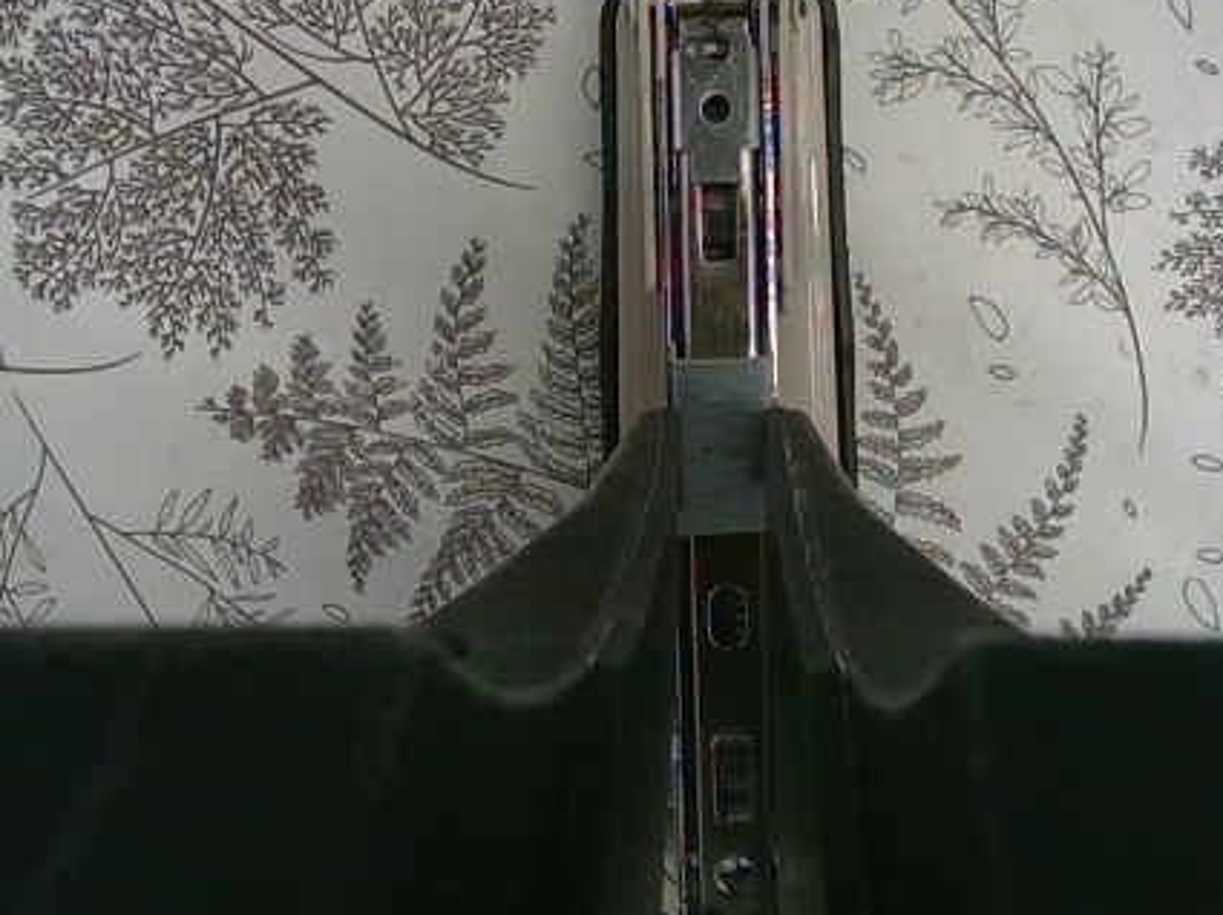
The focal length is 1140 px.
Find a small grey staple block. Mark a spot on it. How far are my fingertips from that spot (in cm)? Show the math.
Where the fingertips would meet: at (727, 440), depth ≈ 14.9 cm
Small grey staple block: at (720, 427), depth ≈ 14.8 cm
Ahead = object depth - fingertip depth = 14.8 - 14.9 = -0.1 cm
Right of the fingertips ≈ -0.1 cm
Down from the fingertips ≈ -0.2 cm
Straight-line distance = sqrt(ahead^2 + right^2 + down^2) = sqrt((-0.1)^2 + (-0.1)^2 + (-0.2)^2) = 0.2 cm
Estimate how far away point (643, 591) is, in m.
0.087
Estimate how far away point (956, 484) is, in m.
0.186
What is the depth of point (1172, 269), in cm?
18.4
